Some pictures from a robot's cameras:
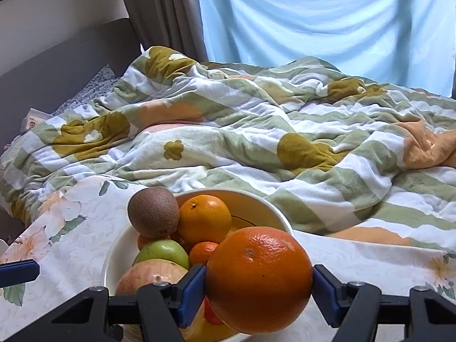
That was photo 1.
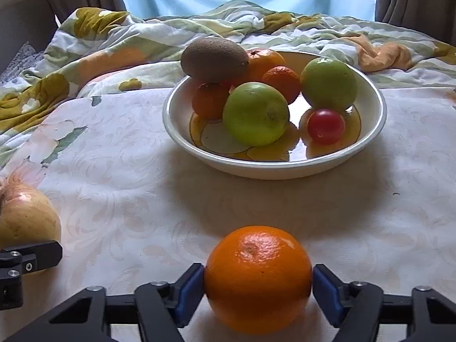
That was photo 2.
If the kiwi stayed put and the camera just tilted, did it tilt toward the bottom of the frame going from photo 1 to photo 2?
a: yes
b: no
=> a
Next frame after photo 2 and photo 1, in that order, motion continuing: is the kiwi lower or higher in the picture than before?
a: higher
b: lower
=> b
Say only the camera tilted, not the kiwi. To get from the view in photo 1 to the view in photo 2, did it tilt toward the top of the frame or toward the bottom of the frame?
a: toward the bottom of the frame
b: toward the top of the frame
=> a
